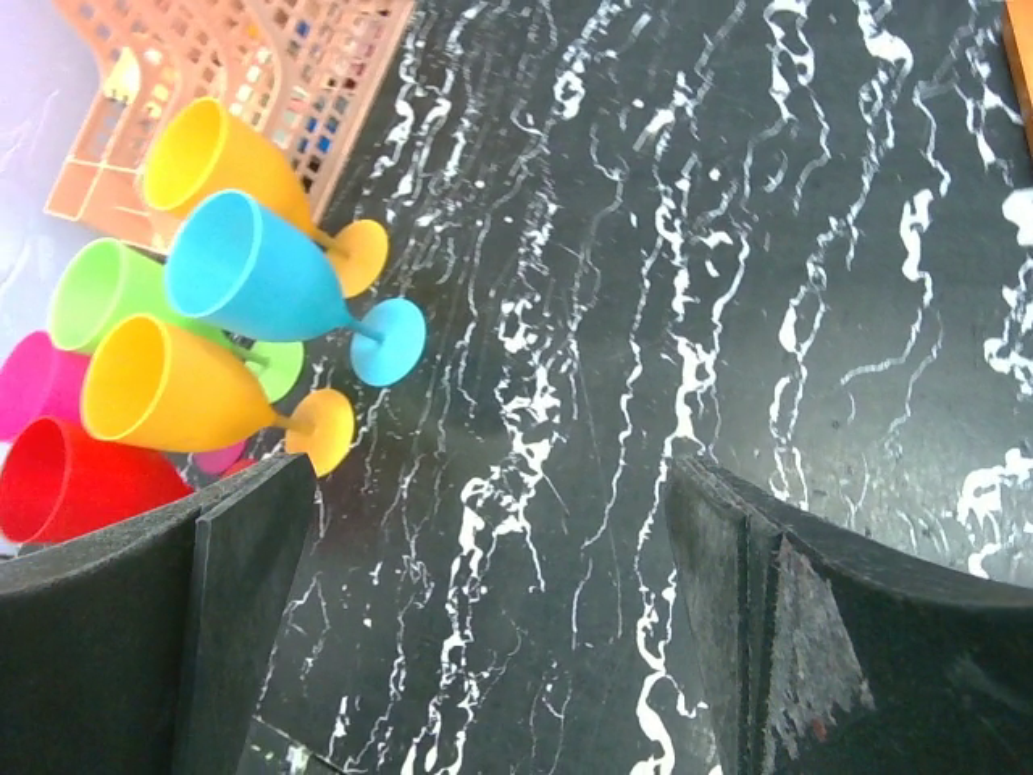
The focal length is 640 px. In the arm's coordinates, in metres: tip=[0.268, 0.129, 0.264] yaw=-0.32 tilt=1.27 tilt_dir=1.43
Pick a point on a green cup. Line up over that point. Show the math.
Green cup: at (108, 283)
Spot straight below the gripper: (715, 552)
Offset right in the image: about -0.373 m
Offset up in the image: about 0.197 m
Image right, in the arm's axes = (cos(yaw), sin(yaw)) = (cos(-0.32), sin(-0.32)) = (0.949, -0.315)
Image up, in the arm's axes = (-sin(yaw), cos(yaw)) = (0.315, 0.949)
Move = offset right * image right + offset up * image up = -0.373 * (0.949, -0.315) + 0.197 * (0.315, 0.949) = (-0.292, 0.304) m
New position = tip + move = (0.268, 0.129) + (-0.292, 0.304) = (-0.024, 0.433) m
Distance to move = sqrt((-0.292)^2 + 0.304^2) = 0.422 m
Lined up to begin with (within 0.02 m)? 0.422 >= 0.02, so no
